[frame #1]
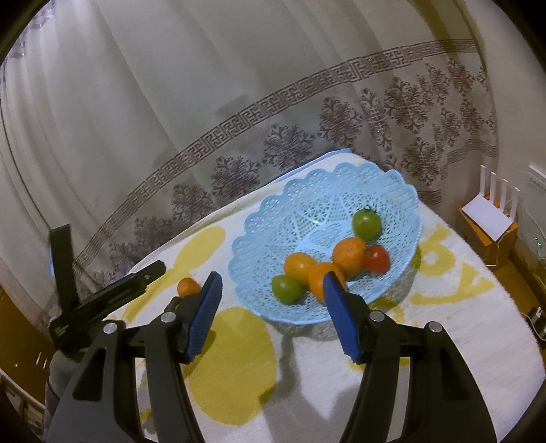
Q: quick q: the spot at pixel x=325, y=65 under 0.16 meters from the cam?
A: No.
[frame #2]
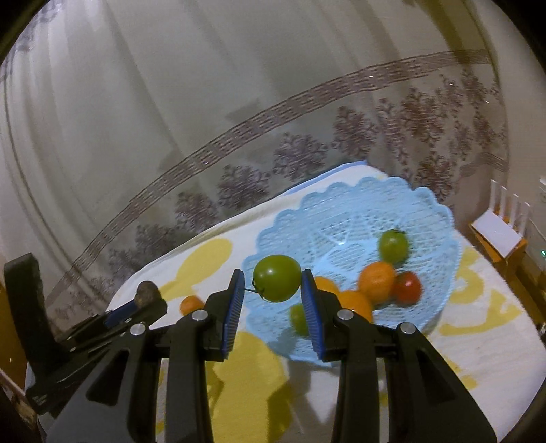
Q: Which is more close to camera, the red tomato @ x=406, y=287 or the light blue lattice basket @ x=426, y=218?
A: red tomato
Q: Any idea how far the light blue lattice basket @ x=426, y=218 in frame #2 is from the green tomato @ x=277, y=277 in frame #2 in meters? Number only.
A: 0.158
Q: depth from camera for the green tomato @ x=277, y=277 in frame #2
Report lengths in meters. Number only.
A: 0.116
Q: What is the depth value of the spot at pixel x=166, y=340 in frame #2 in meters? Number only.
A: 0.064
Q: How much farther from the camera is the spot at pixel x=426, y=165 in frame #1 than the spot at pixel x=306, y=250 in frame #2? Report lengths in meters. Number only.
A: 0.168
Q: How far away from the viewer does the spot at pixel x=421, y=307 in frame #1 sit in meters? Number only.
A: 0.134
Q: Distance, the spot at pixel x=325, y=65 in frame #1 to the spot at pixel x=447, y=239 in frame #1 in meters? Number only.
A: 0.452
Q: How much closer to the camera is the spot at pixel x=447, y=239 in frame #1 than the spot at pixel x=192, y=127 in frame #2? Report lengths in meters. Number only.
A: 0.261
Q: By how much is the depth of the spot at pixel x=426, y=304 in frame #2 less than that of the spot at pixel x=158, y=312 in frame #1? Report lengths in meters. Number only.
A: 0.220
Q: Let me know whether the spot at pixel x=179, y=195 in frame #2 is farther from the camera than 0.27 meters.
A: Yes.
